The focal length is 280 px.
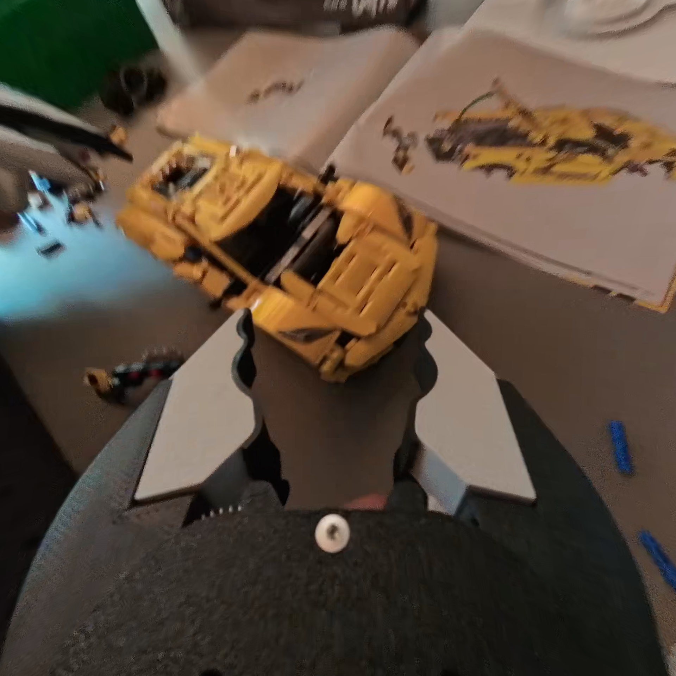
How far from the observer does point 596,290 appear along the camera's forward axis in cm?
17.8

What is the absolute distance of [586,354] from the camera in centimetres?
16.7

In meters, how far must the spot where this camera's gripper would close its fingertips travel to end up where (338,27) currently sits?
0.422

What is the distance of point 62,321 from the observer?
266 mm

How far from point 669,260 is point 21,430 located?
1.507 feet

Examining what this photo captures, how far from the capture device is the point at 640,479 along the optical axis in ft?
0.465

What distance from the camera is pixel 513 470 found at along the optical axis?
63 mm

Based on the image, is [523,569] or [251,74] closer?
[523,569]

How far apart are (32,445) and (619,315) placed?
15.89 inches

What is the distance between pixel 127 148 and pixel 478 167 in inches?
16.11

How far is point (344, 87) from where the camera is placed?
276 millimetres

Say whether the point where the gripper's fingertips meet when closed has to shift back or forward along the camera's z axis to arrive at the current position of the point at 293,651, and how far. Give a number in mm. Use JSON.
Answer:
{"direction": "back", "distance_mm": 114}

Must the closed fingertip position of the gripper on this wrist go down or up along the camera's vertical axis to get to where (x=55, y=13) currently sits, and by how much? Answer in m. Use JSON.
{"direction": "up", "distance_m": 0.393}

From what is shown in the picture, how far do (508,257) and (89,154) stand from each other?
1.659ft

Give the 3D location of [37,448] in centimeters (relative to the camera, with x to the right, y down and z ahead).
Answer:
(-21.8, 8.0, 20.6)

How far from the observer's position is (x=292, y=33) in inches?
14.53

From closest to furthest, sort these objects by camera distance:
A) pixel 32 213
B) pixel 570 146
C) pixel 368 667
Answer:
pixel 368 667 → pixel 570 146 → pixel 32 213

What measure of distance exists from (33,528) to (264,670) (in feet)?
0.791

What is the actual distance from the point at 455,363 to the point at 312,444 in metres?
0.118

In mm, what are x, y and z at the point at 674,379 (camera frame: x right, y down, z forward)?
(182, 22, 153)

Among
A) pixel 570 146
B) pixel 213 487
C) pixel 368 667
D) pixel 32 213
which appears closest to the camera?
pixel 368 667

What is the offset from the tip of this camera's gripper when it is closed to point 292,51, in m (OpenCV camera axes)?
(-0.054, -0.335, 0.194)

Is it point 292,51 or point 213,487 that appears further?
point 292,51

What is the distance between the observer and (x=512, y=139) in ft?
0.750

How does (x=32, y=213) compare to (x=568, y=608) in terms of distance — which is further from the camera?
(x=32, y=213)

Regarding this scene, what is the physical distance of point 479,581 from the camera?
4.4cm

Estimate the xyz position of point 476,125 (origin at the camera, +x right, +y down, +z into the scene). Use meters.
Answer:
(0.116, -0.178, 0.238)
